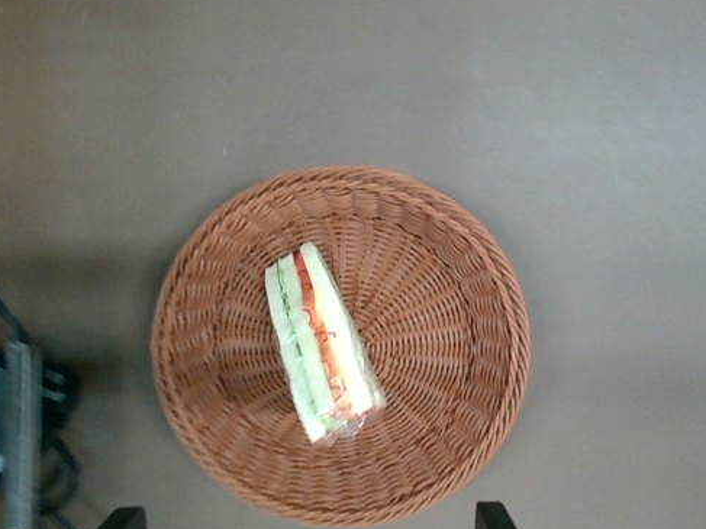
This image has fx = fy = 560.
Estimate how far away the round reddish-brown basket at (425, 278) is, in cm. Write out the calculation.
Real span ≈ 29.2 cm
Edge pixels: (152, 345), (529, 345)
Apparent span = 529 − 152 = 377 px
Depth = focal length × real span / apparent span = 560 × 29.2 / 377 = 43.4 cm
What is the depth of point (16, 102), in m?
0.432
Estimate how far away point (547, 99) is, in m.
0.452
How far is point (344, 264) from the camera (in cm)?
45.8
